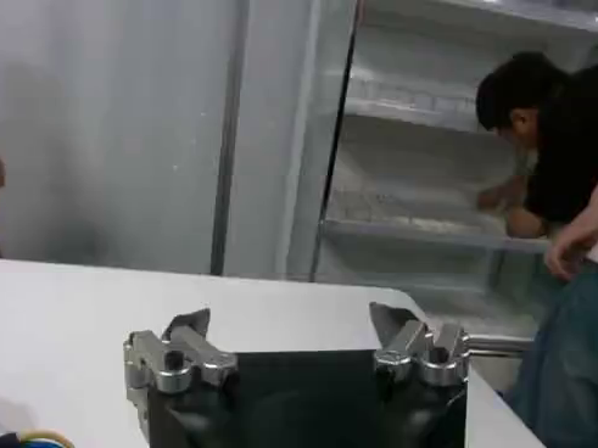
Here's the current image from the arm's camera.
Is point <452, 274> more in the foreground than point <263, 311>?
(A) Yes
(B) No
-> (B)
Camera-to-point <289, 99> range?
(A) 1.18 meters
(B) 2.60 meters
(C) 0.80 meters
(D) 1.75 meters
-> (D)
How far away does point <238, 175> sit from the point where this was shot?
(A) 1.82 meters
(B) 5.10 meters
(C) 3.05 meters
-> (A)
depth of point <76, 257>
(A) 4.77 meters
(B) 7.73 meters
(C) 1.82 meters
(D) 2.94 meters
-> (C)
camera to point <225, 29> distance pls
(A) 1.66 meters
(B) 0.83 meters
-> (A)
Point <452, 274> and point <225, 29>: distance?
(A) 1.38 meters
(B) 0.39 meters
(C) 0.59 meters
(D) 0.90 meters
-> (A)
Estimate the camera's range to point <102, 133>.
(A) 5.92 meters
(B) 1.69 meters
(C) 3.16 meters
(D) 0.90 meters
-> (B)
